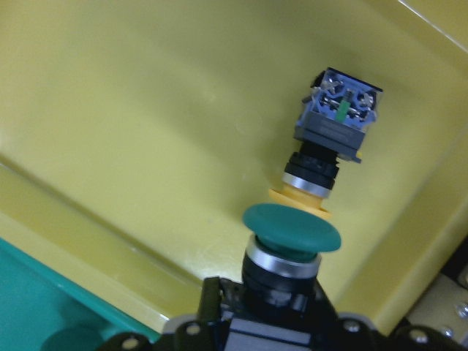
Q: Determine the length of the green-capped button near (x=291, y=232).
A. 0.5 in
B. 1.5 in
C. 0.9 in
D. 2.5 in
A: B
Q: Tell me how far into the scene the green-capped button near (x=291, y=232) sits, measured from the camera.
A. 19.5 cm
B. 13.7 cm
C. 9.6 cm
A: B
